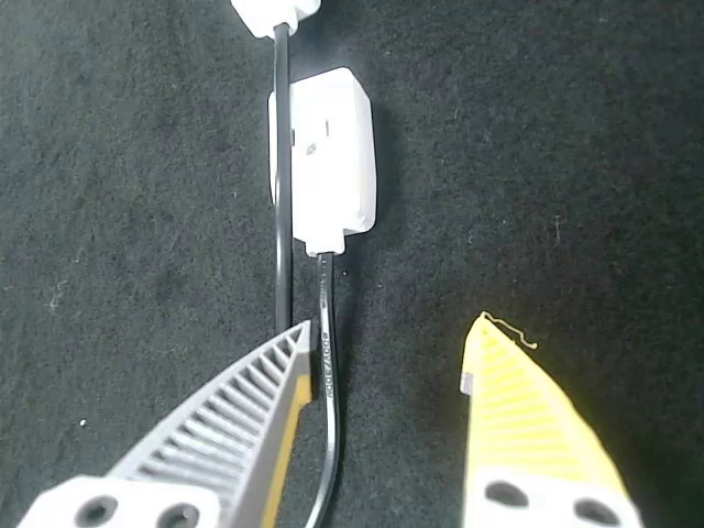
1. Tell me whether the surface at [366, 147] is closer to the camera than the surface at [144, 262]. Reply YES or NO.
YES
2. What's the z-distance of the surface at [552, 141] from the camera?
0.146 metres
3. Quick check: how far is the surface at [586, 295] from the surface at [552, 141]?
0.045 metres
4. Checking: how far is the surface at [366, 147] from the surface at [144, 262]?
0.099 metres
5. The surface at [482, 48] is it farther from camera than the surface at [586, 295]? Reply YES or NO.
YES
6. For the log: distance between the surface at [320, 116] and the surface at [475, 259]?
0.063 metres
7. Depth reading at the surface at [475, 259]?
0.147 metres
